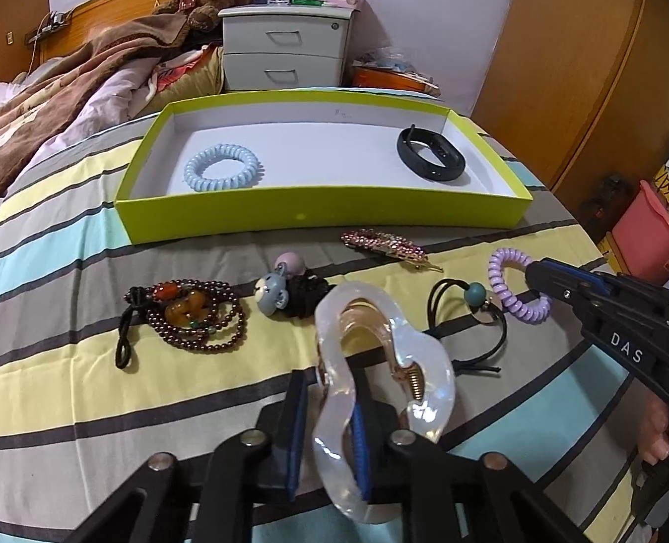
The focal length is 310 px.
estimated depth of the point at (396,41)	103.7 centimeters
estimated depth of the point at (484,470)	5.8 centimeters
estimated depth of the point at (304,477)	10.0 centimeters
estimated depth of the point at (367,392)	9.8 centimeters
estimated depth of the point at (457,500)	6.0 centimeters
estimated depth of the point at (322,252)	17.0 centimeters
